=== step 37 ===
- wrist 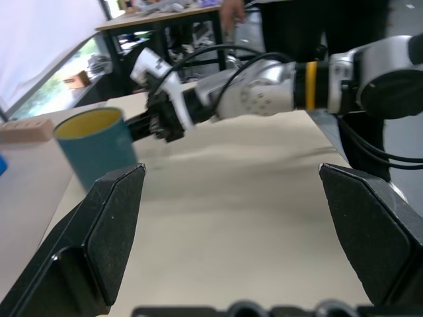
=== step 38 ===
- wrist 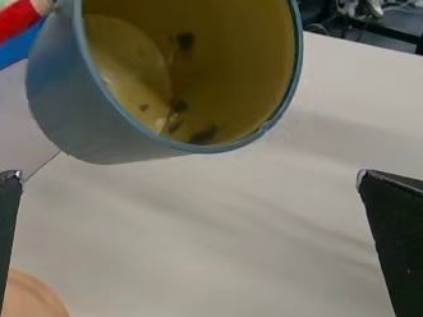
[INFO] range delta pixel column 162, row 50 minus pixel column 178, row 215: -17.0 centimeters
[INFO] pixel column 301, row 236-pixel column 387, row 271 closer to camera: pixel column 387, row 271
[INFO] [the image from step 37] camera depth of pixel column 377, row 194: 7.0 centimeters
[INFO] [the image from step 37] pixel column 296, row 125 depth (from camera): 41.7 centimeters
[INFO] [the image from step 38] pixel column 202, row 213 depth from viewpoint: 39.1 centimeters
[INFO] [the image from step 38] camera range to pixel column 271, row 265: 35.6 centimeters
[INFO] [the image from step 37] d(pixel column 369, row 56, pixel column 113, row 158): 30.4 centimeters
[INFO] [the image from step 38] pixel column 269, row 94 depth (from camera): 18.0 centimeters
